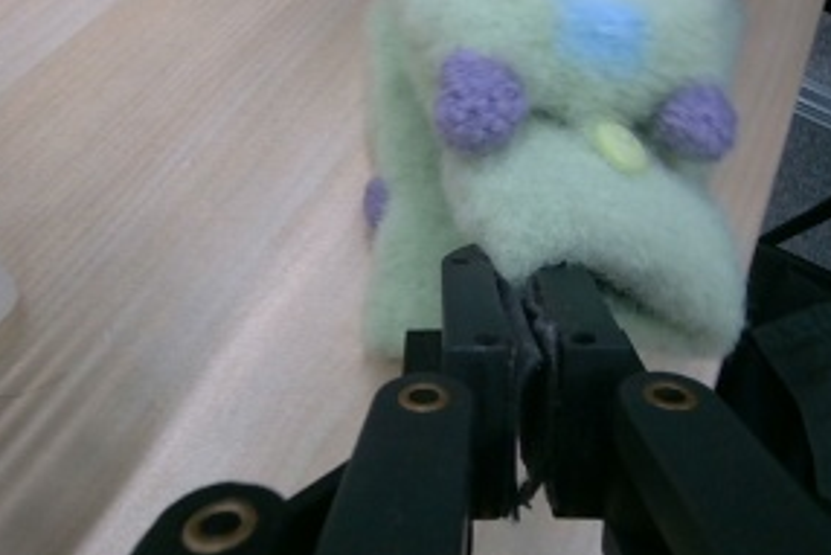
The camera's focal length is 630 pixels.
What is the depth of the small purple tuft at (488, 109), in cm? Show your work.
Real span: about 1.5 cm
Edge pixels: (439, 91), (521, 121)
Span in pixels = sqrt((521 - 439)^2 + (121 - 91)^2) = 87 px
Distance from the camera = focal length * real span / span in pixels = 630 * 1.5 / 87 = 10.9 cm
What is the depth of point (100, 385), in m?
0.131
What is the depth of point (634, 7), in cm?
11.3
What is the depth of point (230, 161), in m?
0.161
